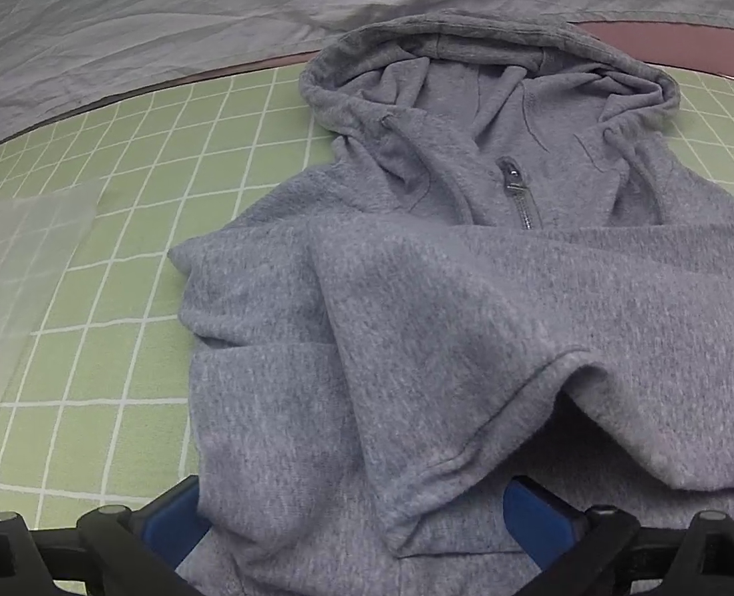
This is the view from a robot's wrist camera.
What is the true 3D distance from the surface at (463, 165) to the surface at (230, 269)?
Close to 13.0 centimetres.

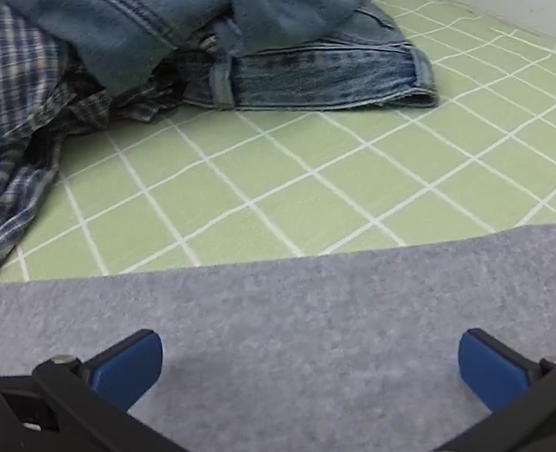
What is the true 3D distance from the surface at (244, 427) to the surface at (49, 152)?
Close to 21.0 centimetres.

